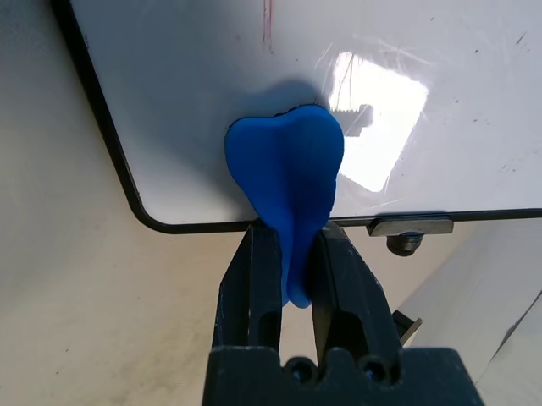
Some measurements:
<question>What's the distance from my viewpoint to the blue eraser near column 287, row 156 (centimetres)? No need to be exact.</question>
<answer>The camera is 10 cm from the blue eraser near column 287, row 156.</answer>
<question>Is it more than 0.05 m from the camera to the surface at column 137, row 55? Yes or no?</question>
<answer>yes</answer>
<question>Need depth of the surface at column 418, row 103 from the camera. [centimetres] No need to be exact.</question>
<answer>11 cm from the camera.</answer>
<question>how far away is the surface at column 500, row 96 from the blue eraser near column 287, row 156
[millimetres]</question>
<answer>Roughly 79 mm.</answer>
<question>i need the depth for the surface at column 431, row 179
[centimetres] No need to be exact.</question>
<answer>About 13 cm from the camera.</answer>
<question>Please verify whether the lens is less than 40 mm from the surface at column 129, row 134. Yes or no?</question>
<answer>no</answer>
